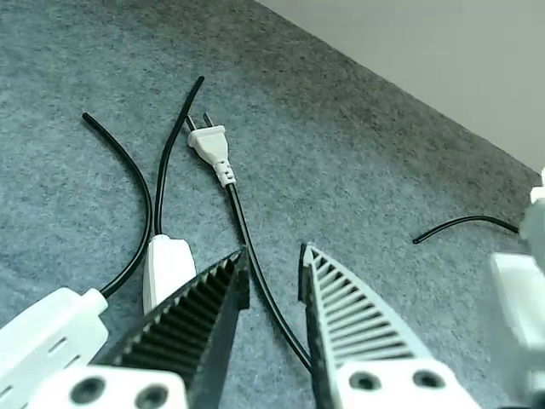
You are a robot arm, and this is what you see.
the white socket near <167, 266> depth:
17 cm
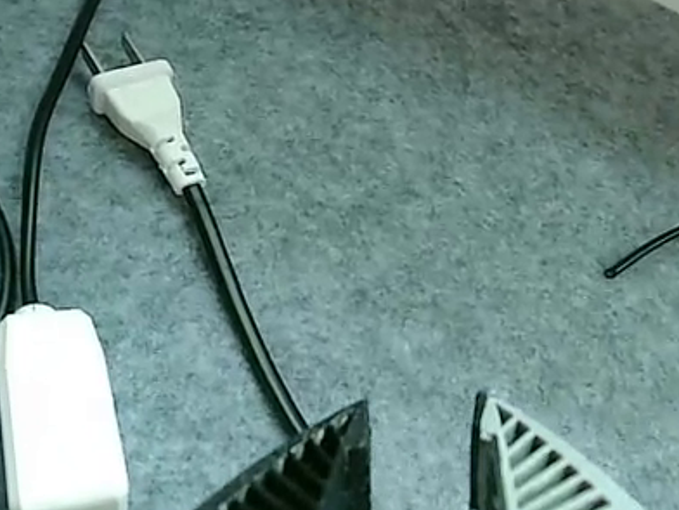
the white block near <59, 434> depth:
16 cm
